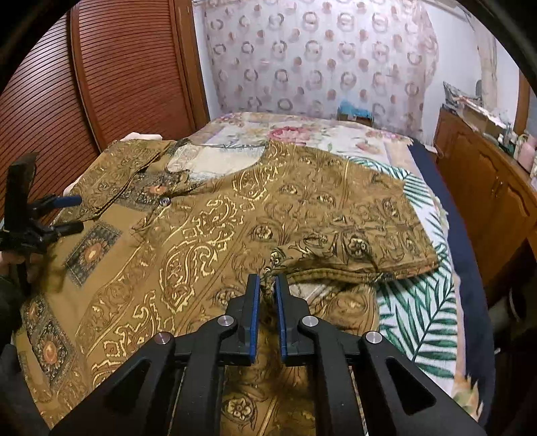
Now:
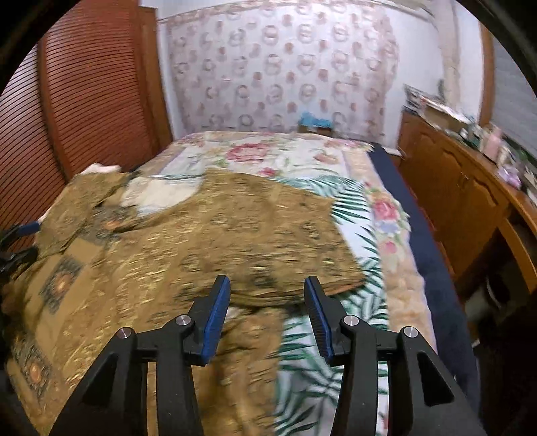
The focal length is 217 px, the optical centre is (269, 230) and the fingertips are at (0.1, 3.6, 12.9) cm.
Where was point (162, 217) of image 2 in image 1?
[220, 183]
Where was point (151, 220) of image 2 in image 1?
[207, 186]
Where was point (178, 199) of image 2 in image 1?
[237, 167]
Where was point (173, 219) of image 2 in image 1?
[234, 186]
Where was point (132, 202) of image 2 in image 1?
[182, 168]
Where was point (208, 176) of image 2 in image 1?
[269, 147]
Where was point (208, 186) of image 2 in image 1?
[271, 157]
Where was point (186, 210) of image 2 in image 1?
[249, 178]
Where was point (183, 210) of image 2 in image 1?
[245, 178]
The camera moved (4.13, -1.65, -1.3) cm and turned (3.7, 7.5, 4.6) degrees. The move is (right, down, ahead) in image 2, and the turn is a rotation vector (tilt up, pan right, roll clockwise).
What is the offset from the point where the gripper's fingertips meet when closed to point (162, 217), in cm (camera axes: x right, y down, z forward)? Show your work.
Same point in image 1: (220, 183)
Lens distortion: too large to triangulate
Depth by eye ≈ 22.7 cm
Right of the camera ≈ -12.2 cm
Down from the camera ≈ -1.5 cm
From the fingertips = (right, down, depth) - fingertips = (-12.2, -1.5, 22.7) - (0.1, 3.6, 12.9) = (-12.3, -5.1, 9.8) cm
Is that point where the fingertips would close? no
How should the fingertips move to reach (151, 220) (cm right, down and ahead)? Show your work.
Same point in image 1: (207, 186)
Lens distortion: too large to triangulate
Depth by eye ≈ 22.6 cm
Right of the camera ≈ -13.8 cm
Down from the camera ≈ -1.1 cm
From the fingertips = (right, down, depth) - fingertips = (-13.8, -1.1, 22.6) - (0.1, 3.6, 12.9) = (-13.9, -4.7, 9.7) cm
Is that point where the fingertips would close? no
